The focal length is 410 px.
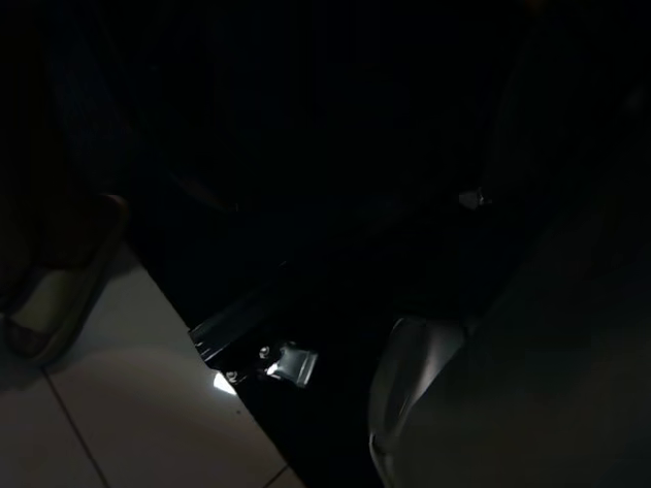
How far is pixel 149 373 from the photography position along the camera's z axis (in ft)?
1.717

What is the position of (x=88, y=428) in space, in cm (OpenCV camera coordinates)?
(-29.5, 23.0, 50.0)

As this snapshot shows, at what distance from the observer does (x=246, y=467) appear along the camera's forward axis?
1.537 feet

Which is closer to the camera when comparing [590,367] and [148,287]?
[590,367]

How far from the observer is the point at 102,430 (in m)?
0.498

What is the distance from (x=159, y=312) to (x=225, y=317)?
117 mm

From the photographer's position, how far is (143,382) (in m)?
0.519

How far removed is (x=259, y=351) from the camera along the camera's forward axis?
0.507 metres

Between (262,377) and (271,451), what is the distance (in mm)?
86

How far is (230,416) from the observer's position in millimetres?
496

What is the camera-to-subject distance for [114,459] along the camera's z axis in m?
0.484

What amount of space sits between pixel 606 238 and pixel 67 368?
616 mm

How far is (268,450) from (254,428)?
3.1 cm

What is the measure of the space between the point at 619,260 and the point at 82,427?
59.3 cm

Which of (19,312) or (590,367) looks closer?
(590,367)

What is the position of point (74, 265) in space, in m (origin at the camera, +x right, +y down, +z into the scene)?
(-0.337, 0.029, 0.546)

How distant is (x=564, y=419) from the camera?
0.445 ft

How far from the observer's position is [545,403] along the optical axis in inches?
5.74

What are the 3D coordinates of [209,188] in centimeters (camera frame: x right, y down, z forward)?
(-2.6, -1.2, 9.1)

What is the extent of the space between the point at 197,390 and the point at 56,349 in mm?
195

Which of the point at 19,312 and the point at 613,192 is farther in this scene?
the point at 19,312
